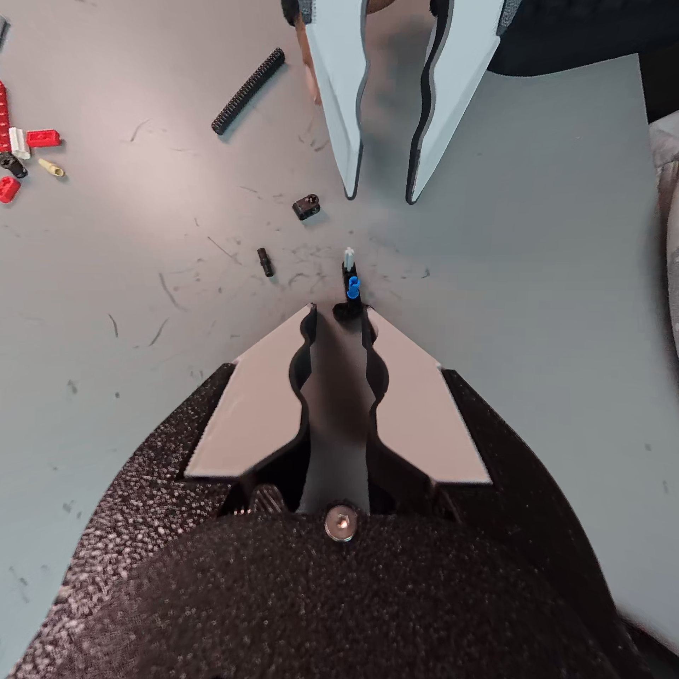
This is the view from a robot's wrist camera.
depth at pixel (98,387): 14.5 centimeters
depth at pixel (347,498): 13.6 centimeters
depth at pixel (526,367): 15.0 centimeters
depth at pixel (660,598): 12.8 centimeters
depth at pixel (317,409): 14.5 centimeters
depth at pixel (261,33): 19.5 centimeters
